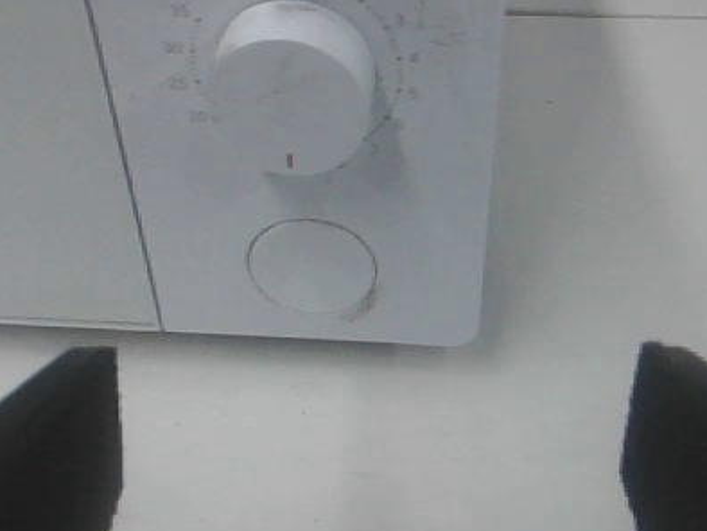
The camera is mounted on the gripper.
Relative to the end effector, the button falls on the left.
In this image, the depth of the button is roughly ten inches.
